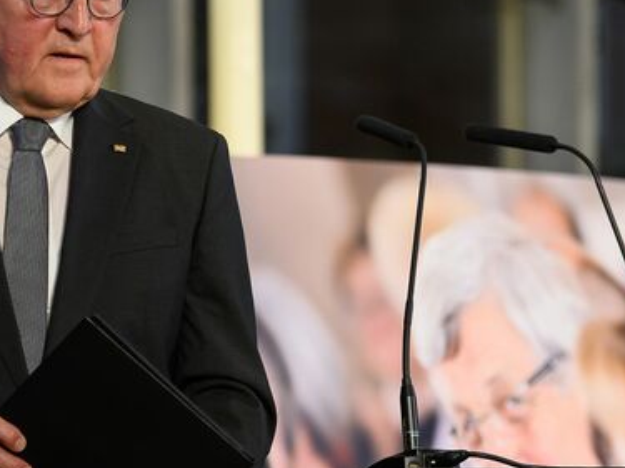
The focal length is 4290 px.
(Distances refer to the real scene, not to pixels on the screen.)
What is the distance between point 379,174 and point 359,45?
196 inches

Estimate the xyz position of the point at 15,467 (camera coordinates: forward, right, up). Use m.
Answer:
(4.27, -0.30, -0.23)

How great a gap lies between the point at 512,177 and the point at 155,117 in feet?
14.4

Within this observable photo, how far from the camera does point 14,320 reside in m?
4.66

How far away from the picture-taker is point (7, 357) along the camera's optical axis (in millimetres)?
4645

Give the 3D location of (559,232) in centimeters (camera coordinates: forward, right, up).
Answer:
(946, 54, 0)

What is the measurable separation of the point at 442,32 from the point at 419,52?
0.23 metres

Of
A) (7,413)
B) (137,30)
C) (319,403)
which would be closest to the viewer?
(7,413)

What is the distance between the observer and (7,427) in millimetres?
4251

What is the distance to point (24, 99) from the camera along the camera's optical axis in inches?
189

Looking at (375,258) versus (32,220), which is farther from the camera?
(375,258)

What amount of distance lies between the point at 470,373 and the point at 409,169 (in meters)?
0.58

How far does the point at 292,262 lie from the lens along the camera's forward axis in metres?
8.43

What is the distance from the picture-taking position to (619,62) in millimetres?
15740

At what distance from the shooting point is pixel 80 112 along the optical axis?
194 inches

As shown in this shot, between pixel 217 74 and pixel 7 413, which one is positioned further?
pixel 217 74

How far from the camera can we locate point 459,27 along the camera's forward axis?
1461 centimetres

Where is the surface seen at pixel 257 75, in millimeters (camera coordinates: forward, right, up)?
(12930, -166, 478)

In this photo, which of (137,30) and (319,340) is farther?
(137,30)

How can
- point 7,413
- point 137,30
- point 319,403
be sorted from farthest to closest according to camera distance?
point 137,30, point 319,403, point 7,413

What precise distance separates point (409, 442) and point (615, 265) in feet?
14.5

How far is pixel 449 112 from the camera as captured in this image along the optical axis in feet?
47.3

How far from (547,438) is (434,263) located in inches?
17.2
